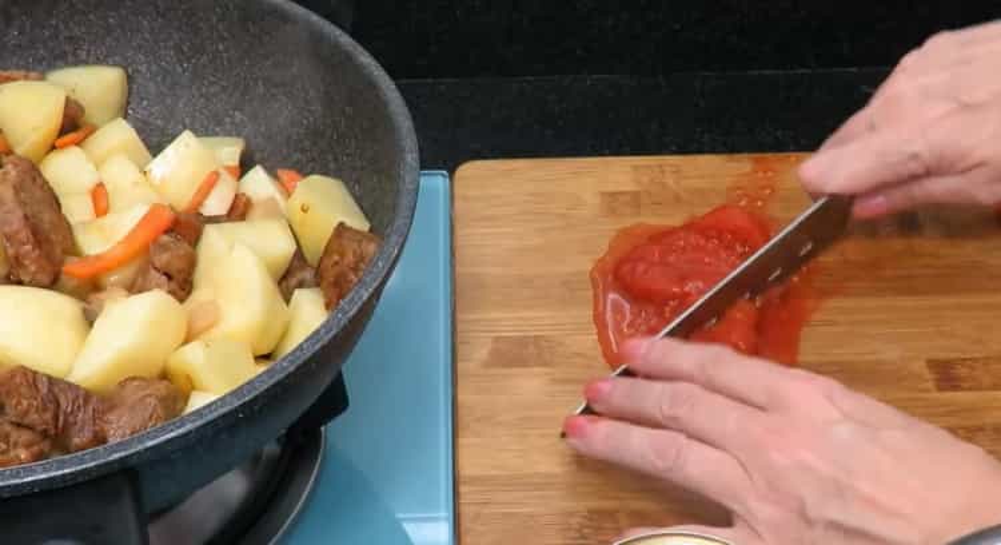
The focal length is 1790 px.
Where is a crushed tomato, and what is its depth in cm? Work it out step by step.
Pixel: (684, 277)
Endpoints: (590, 274), (814, 298)
Apparent size = sqrt((814 - 590)**2 + (298 - 274)**2) = 225 px
Actual size ~ 11.6 cm
Distance from the camera = focal length * actual size / apparent size = 1790 * 11.6 / 225 = 92.3 cm
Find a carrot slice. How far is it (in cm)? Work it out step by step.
Pixel: (126, 245)
Endpoints: (74, 277), (174, 213)
Apparent size = sqrt((174 - 74)**2 + (277 - 213)**2) = 119 px
Actual size ~ 5.3 cm
Distance from the camera = focal length * actual size / apparent size = 1790 * 5.3 / 119 = 79.7 cm
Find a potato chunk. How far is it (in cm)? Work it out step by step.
Pixel: (130, 341)
Endpoints: (75, 382), (179, 303)
Apparent size = sqrt((179 - 75)**2 + (382 - 303)**2) = 131 px
Actual size ~ 5.5 cm
Distance from the camera = focal length * actual size / apparent size = 1790 * 5.5 / 131 = 75.2 cm
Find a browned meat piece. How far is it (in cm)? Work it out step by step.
Pixel: (345, 262)
Endpoints: (327, 309), (359, 231)
Apparent size = sqrt((359 - 327)**2 + (309 - 231)**2) = 84 px
Actual size ~ 3.7 cm
Distance from the camera = focal length * actual size / apparent size = 1790 * 3.7 / 84 = 78.8 cm
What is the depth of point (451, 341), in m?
0.904
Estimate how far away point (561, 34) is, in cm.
116.0
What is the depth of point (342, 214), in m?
0.825
